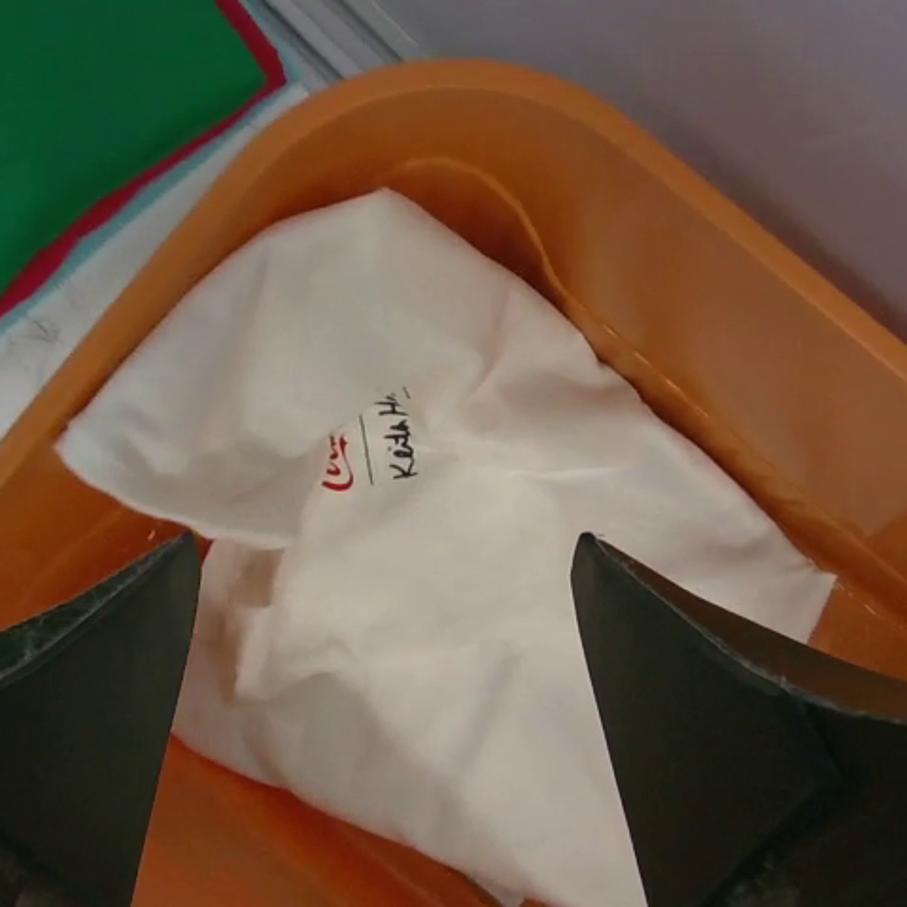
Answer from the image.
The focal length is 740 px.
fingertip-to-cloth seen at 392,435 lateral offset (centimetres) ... 0.3 right
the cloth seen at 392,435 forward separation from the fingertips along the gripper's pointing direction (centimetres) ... 12.9
